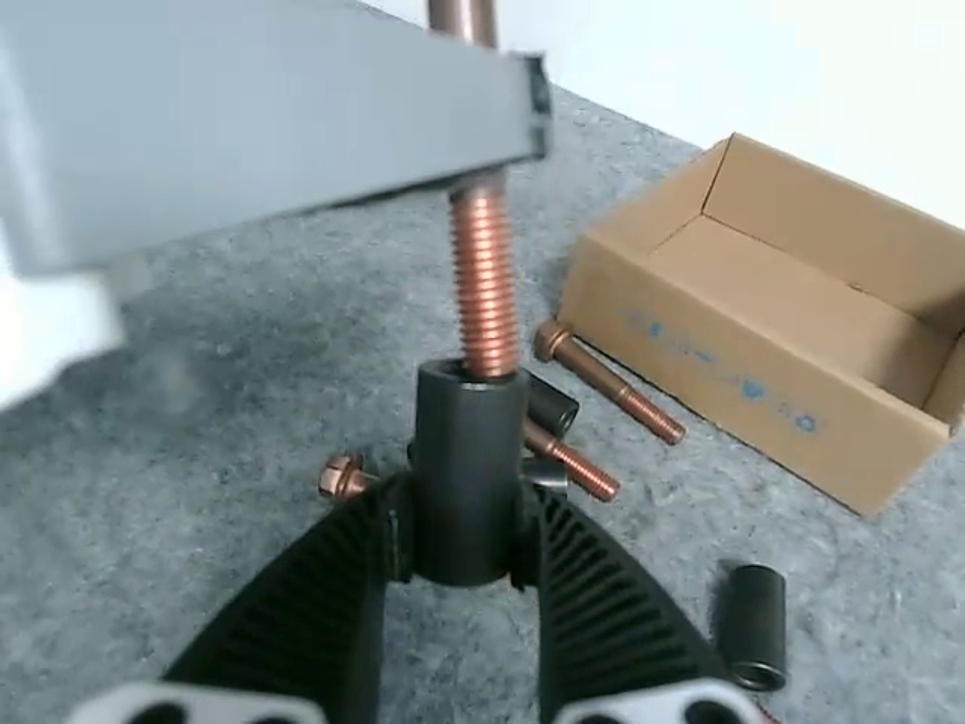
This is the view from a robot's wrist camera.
Does the black cylindrical metal sleeve at pixel [468, 451] surpass 0.043 meters in width? Return a boolean.
Answer: False
Could you estimate how far the cardboard box is from the camera?
Answer: About 0.345 meters.
Need to know the nearer one: the copper bolt at pixel [554, 343] or the black cylindrical metal sleeve at pixel [468, 451].
Answer: The black cylindrical metal sleeve.
